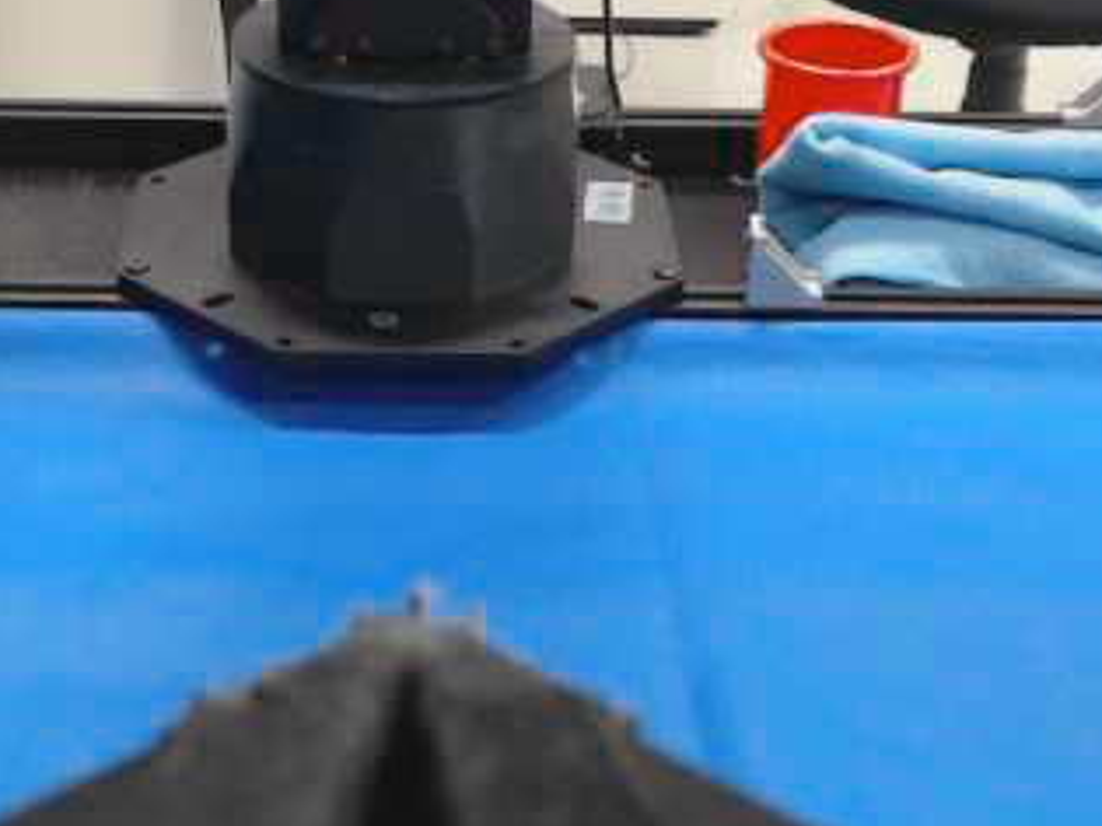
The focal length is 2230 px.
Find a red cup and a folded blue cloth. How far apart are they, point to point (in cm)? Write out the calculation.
Red cup: at (841, 71), depth ≈ 93.7 cm
Folded blue cloth: at (974, 194), depth ≈ 89.1 cm
Offset in the image plane ≈ 7.4 cm
Depth offset = 93.7 - 89.1 = 4.6 cm
Total distance = √(offset in the image plane² + depth offset²) = √(7.4² + 4.6²) = 8.7 cm
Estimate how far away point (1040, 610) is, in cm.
68.3
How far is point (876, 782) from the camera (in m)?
0.608
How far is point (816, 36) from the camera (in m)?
1.002
